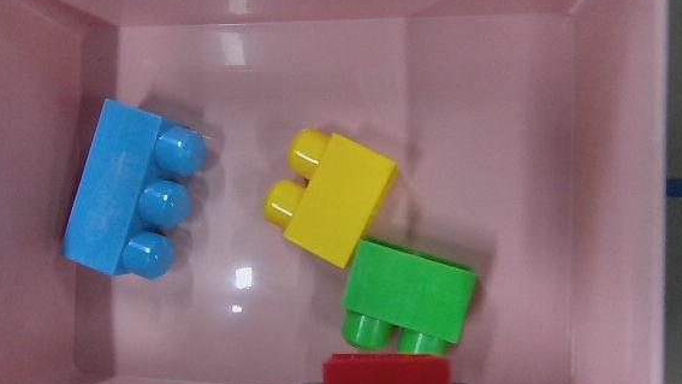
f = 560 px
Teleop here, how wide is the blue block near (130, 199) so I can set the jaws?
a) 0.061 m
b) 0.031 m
a
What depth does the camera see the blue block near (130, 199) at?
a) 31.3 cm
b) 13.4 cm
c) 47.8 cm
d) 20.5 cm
a
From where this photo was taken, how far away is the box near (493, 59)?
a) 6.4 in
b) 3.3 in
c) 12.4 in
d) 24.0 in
c
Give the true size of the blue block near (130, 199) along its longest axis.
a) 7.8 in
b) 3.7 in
b
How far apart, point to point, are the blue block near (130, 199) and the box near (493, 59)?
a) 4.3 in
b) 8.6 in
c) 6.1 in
b
